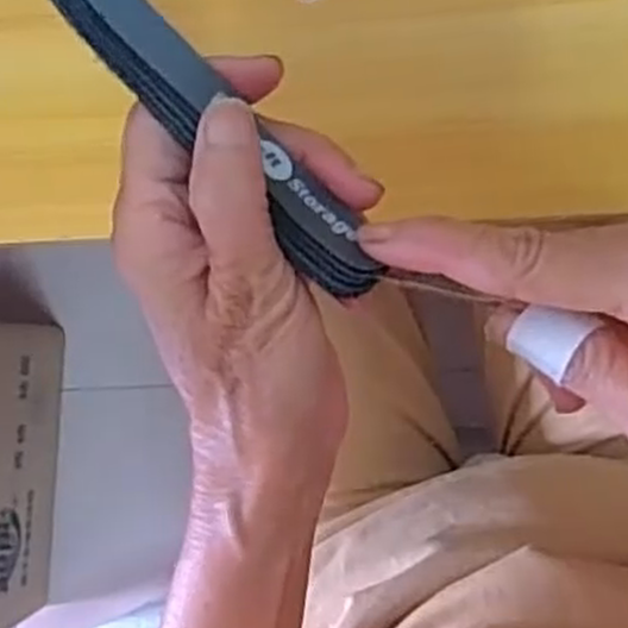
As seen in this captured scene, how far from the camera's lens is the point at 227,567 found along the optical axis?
26.6 centimetres

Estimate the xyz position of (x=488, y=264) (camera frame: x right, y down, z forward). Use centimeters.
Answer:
(4.4, -1.3, 23.5)

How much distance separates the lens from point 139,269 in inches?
10.01

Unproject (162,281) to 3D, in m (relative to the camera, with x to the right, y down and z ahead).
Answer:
(-0.042, -0.009, 0.253)

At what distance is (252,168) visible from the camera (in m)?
0.241

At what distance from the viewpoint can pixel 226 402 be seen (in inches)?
9.91

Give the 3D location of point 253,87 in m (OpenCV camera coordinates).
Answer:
(-0.017, -0.064, 0.259)

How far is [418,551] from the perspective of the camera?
402 millimetres

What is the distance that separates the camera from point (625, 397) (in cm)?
23.6

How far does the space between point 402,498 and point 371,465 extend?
0.103 ft

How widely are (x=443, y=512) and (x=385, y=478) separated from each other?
6.8cm

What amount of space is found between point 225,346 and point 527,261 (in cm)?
8.1

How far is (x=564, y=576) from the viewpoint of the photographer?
1.131 feet

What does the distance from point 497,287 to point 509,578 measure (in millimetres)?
164

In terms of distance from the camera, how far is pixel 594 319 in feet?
0.798

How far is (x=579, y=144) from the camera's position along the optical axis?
16.41 inches

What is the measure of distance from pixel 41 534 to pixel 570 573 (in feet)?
2.159
